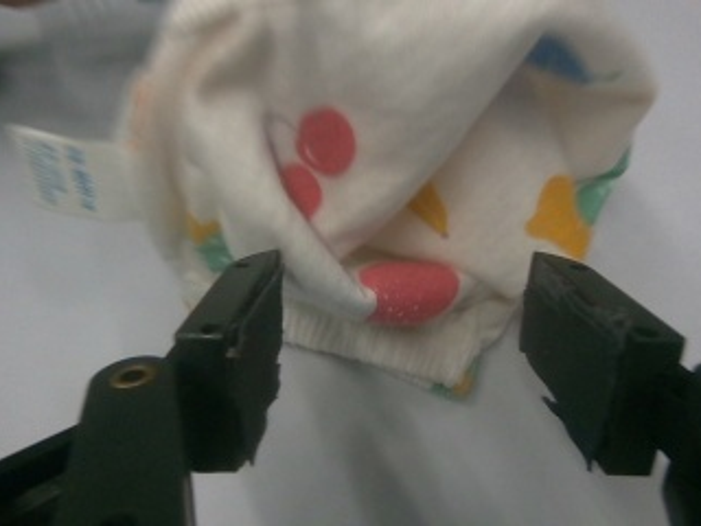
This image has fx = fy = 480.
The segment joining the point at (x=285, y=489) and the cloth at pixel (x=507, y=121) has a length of 115 mm.
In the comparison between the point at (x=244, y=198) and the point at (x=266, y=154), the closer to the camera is the point at (x=244, y=198).
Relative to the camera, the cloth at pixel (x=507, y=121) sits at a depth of 126 mm.
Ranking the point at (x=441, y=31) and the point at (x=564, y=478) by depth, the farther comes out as the point at (x=564, y=478).
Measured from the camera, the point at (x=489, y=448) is 132 mm away.
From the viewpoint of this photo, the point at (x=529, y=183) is 129 mm away.
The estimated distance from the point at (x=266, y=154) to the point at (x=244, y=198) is 25 mm.
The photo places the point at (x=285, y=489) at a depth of 129 mm.
